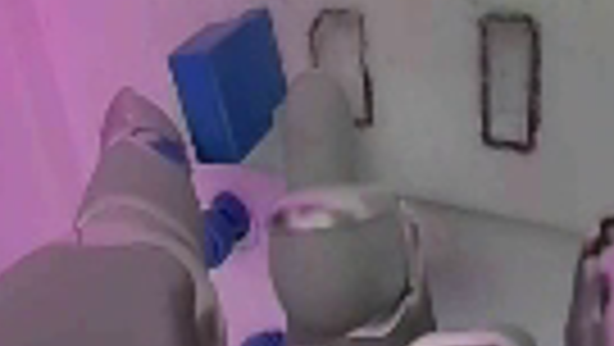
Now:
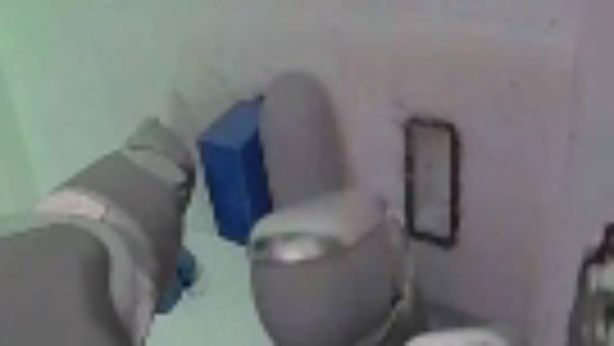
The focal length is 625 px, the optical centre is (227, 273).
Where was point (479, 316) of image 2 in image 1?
[558, 229]
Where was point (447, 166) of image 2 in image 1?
[526, 63]
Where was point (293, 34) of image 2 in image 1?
out of view
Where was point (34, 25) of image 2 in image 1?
out of view
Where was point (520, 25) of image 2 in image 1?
out of view
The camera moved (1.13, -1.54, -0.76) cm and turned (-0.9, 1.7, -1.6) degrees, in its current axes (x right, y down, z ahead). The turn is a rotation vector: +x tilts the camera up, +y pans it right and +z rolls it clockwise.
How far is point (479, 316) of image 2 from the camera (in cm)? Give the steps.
Same point in image 1: (558, 229)
Lens distortion: too large to triangulate
Estimated depth ≈ 13.5 cm
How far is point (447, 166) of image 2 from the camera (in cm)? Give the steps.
Same point in image 1: (526, 63)
Lens distortion: too large to triangulate
Estimated depth ≈ 12.2 cm
